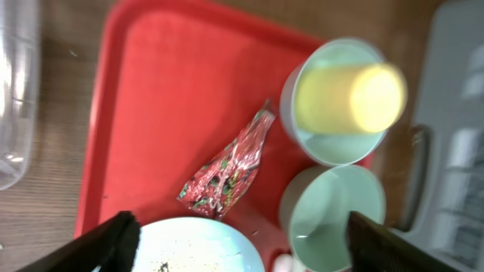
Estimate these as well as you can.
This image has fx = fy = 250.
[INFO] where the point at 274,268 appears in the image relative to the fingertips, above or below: below
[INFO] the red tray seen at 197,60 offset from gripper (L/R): 4.3 centimetres to the left
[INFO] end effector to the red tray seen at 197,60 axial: 17.3 centimetres
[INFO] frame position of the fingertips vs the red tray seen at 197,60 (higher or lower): lower
